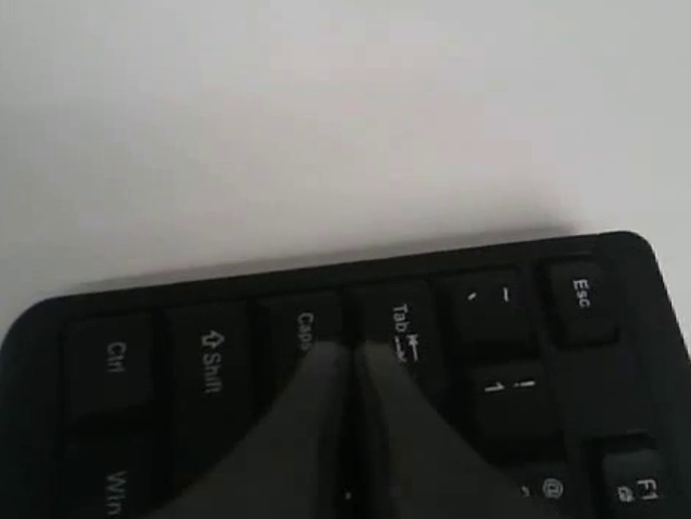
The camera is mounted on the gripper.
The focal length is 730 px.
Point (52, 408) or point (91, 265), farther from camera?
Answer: point (91, 265)
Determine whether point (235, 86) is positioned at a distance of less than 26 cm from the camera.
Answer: yes
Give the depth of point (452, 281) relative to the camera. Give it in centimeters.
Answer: 15
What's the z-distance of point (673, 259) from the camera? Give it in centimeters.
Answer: 17
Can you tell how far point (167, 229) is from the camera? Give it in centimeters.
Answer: 17
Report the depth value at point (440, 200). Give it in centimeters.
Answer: 17
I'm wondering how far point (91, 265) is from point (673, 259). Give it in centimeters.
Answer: 13
